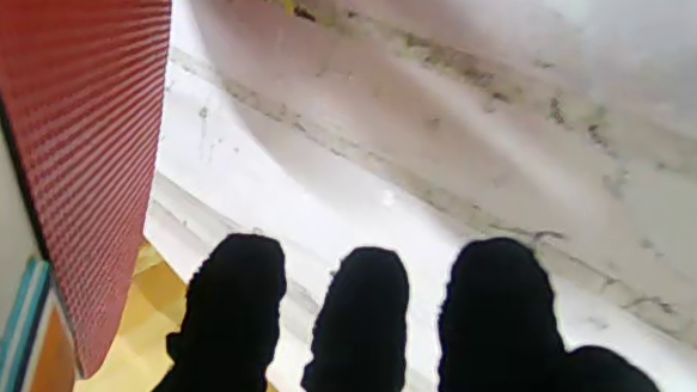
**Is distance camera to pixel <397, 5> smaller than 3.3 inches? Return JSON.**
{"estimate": false}

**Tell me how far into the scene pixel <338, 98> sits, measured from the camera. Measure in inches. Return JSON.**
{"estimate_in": 8}

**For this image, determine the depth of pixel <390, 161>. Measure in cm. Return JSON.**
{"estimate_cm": 21}

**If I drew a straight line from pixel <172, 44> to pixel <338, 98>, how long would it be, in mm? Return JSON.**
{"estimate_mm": 96}

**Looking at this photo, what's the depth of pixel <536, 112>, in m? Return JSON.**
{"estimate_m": 0.16}

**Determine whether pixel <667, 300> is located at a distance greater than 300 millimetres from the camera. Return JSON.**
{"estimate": false}

